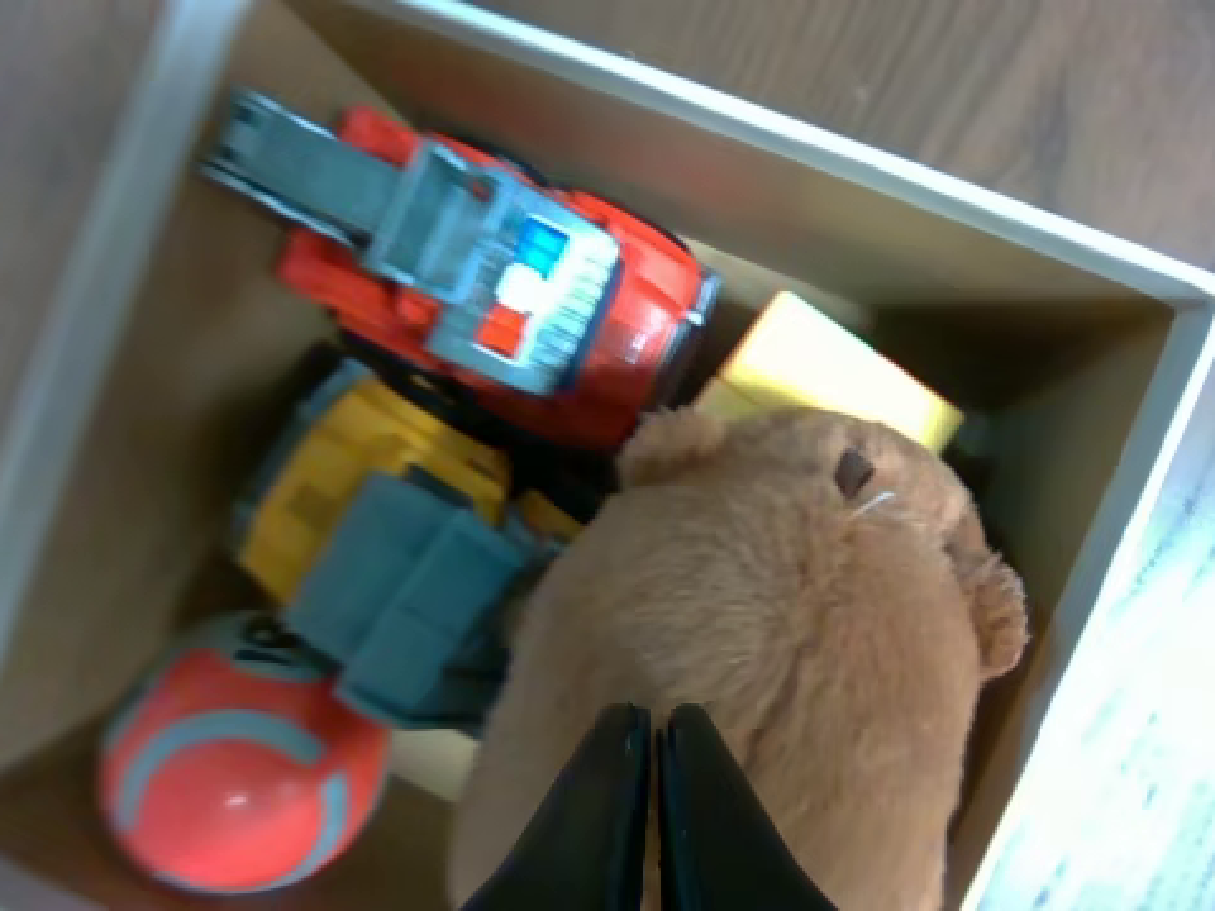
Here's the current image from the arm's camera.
Locate the brown plush toy and estimate the distance from the camera (cm).
(788,608), 10.9 cm
Locate the red toy truck with one point.
(499,254)
Find the yellow block and give the pixel.
(841,380)
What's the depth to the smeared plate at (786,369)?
no smeared plate in view
Any red-orange ball in view? Return a boolean.
true
